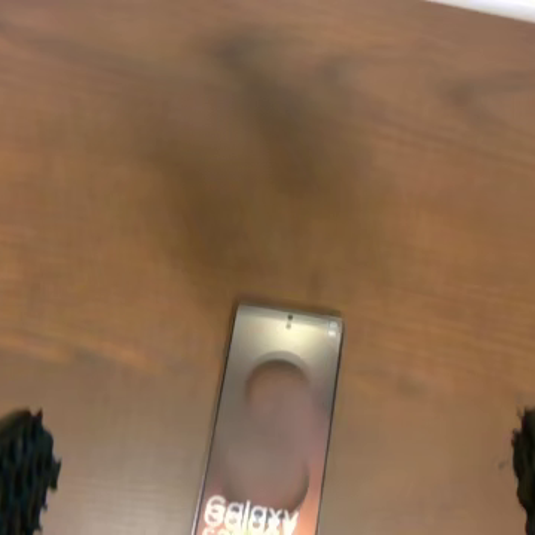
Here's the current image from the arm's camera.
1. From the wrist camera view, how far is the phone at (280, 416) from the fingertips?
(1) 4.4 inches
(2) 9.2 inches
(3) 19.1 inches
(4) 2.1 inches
(2) 9.2 inches
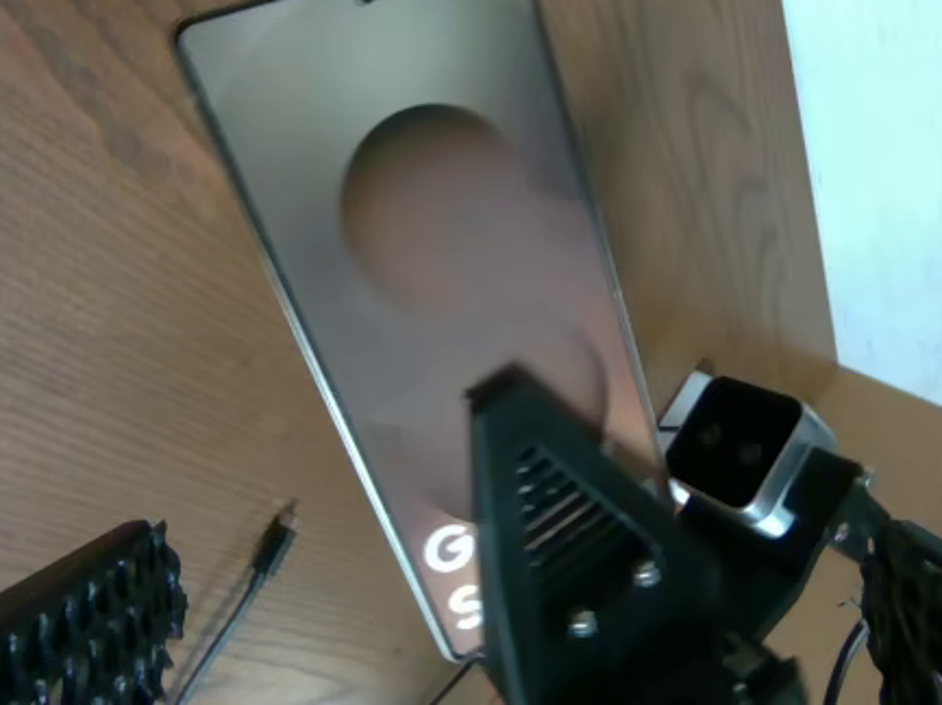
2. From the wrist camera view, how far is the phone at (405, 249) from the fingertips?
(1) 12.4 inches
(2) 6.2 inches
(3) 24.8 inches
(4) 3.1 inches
(4) 3.1 inches
